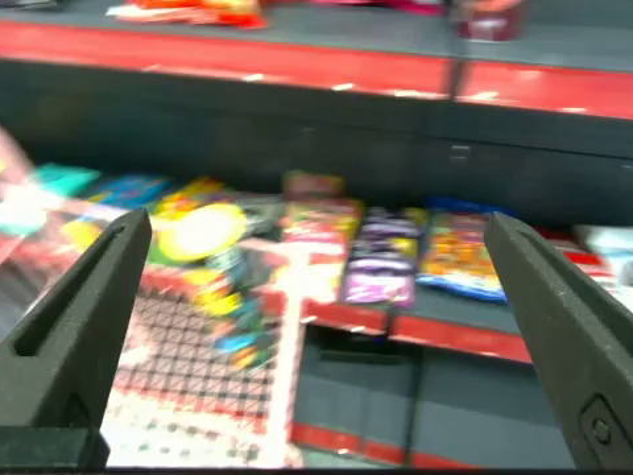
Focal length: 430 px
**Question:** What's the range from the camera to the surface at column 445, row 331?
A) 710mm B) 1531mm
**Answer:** A

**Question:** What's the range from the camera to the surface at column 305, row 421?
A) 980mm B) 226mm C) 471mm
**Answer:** A

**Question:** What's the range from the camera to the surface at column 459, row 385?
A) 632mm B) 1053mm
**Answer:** B

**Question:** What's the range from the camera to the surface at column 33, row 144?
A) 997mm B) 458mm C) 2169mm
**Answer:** A

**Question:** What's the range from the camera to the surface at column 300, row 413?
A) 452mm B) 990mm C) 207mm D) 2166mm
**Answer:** B

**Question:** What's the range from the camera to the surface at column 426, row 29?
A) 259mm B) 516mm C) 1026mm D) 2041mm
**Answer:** B

